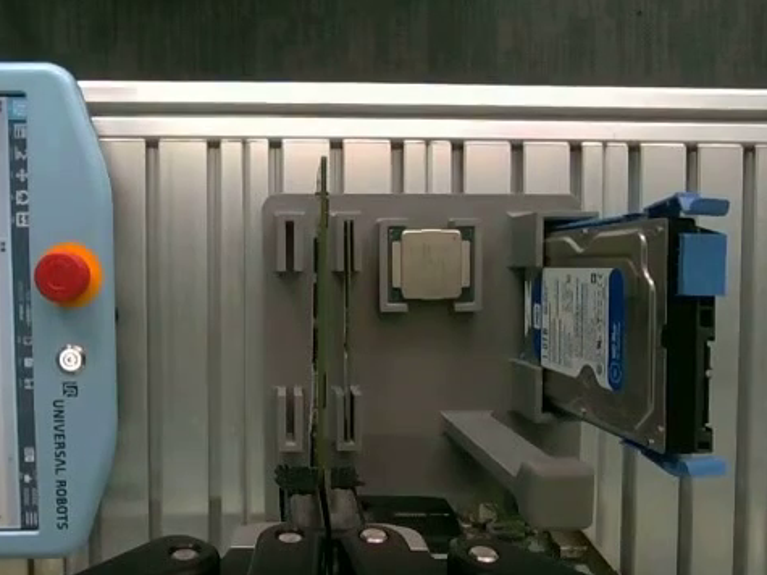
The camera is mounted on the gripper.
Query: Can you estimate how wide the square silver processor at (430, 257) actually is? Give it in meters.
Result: 0.049 meters
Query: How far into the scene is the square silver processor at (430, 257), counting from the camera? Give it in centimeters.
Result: 39.8 centimeters
